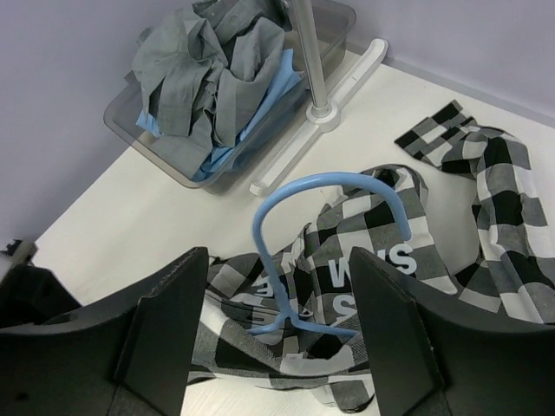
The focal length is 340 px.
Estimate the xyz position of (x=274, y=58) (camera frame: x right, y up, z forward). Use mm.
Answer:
(-10, 229, 504)

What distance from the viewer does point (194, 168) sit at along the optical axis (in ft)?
1.768

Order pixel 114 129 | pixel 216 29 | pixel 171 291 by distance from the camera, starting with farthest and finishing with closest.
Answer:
pixel 114 129
pixel 216 29
pixel 171 291

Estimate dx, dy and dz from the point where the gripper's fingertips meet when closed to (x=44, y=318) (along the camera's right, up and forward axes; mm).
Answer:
(-128, -39, 35)

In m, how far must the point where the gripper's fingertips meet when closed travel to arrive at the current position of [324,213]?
0.350

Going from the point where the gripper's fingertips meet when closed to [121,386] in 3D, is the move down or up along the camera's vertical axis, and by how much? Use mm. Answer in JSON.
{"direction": "down", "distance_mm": 18}

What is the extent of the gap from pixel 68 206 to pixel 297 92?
0.535m

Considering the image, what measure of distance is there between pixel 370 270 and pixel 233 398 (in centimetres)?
41.8

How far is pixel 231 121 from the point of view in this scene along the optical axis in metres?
0.512

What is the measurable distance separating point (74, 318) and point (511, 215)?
1.353 feet

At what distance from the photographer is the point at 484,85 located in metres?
0.546

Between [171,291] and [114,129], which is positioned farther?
[114,129]

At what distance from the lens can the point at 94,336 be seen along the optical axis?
2.46 inches

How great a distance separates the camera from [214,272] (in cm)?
50.8

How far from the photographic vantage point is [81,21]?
0.555 m

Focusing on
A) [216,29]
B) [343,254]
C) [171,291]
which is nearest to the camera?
[171,291]

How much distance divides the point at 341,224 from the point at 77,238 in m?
0.504

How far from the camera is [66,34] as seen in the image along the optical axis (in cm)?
55.0

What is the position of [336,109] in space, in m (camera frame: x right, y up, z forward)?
(0.094, 0.174, 0.579)

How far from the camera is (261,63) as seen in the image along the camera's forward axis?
0.508 m

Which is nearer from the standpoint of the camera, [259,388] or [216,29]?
[259,388]

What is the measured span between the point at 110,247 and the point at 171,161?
201mm

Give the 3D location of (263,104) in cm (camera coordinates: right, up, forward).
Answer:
(-2.8, 16.6, 52.3)

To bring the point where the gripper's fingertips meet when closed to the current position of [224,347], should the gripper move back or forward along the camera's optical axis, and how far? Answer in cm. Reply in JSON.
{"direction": "forward", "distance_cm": 3.5}

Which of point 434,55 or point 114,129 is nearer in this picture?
point 434,55

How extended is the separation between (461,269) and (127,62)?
67.4 centimetres

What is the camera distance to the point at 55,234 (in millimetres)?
659
